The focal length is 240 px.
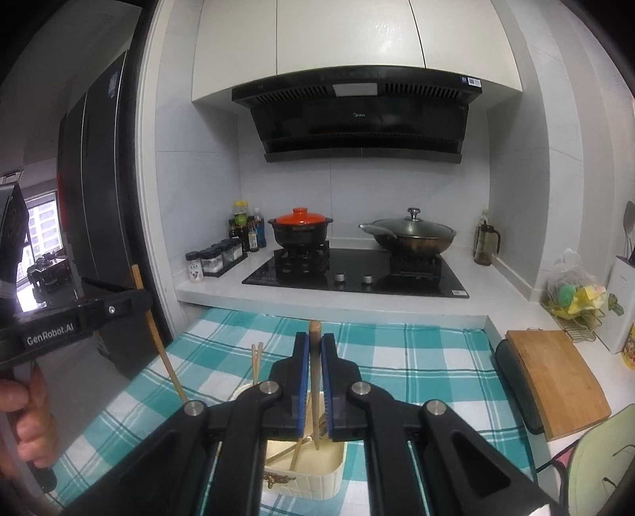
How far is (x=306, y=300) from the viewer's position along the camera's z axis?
0.69 meters

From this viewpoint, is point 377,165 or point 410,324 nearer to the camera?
point 410,324

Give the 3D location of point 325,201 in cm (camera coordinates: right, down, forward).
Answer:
(5.9, -34.6, 112.9)

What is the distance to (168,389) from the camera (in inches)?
17.04

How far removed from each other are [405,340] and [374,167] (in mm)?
786

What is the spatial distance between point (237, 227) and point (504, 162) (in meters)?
1.24

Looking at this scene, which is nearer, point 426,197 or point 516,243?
point 516,243

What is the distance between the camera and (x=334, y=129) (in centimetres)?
85.7

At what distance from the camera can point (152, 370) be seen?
481 mm

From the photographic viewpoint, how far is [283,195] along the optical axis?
3.832ft

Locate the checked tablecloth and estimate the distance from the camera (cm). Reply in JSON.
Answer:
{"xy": [417, 357], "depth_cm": 51.3}

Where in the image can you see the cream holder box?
(301, 472)

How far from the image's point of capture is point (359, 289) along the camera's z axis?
735 mm

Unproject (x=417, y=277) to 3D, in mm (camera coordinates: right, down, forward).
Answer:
(358, 11, 787)

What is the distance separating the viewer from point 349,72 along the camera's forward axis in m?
0.58

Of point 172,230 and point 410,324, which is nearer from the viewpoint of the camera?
point 410,324

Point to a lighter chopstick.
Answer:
[315,331]

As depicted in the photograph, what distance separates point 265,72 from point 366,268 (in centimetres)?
81.6

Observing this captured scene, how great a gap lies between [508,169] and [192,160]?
1270 millimetres

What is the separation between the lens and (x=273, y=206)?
1.20 m
